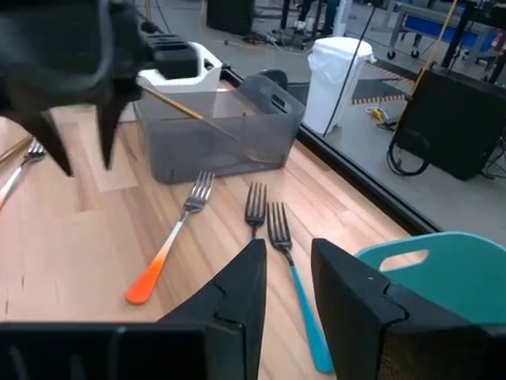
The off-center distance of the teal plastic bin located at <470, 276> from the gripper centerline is 157mm right.
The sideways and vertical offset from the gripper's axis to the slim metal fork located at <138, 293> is 109mm left and 115mm down.
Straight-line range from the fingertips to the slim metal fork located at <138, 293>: 205mm.
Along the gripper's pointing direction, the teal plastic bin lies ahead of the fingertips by 135mm.
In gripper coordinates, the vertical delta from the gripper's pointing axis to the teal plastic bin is 102mm down.
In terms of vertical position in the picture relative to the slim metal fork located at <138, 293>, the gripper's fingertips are further up.
